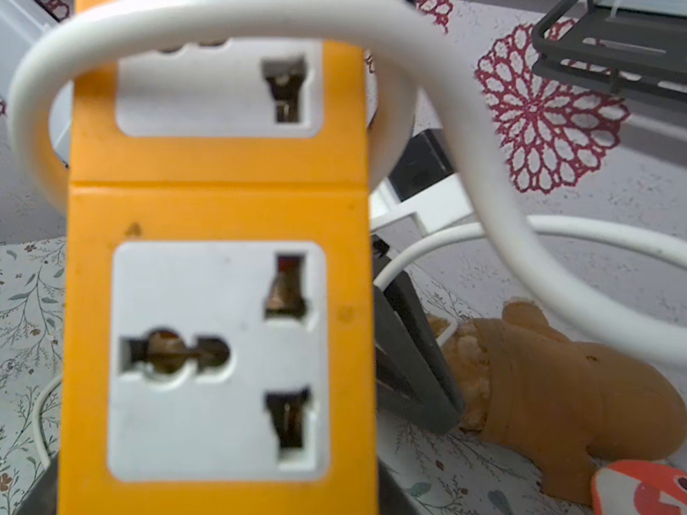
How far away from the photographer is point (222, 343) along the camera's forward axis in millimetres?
79

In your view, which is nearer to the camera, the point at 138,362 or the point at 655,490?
the point at 138,362

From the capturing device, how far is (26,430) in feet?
1.361

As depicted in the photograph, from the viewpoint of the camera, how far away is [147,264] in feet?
0.239

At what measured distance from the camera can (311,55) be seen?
0.258ft

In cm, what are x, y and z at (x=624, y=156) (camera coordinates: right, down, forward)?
(30.9, -11.4, 63.3)

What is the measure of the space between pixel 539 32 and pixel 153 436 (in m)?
0.579

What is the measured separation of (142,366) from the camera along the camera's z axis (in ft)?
0.246

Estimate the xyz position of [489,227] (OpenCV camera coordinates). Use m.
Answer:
(0.024, -0.005, 0.090)

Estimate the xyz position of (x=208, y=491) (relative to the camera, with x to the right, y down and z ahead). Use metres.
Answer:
(-0.022, 0.035, 0.076)

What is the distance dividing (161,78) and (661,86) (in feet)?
1.784

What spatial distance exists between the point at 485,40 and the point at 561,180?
0.212m

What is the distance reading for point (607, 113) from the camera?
634 mm

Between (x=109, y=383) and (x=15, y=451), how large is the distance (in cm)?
45.0

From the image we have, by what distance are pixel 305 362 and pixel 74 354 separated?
0.127 feet

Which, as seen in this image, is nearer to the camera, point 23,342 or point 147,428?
point 147,428

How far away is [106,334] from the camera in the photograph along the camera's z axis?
72 mm

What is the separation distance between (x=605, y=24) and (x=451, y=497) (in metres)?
0.479

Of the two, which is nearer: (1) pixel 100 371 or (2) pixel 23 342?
(1) pixel 100 371

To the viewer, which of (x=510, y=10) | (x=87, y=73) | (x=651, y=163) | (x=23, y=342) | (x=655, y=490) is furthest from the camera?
(x=510, y=10)

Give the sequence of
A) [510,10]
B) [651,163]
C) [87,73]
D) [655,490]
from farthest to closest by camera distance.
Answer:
1. [510,10]
2. [651,163]
3. [655,490]
4. [87,73]

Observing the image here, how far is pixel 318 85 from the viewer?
0.260ft

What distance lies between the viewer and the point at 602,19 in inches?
22.35
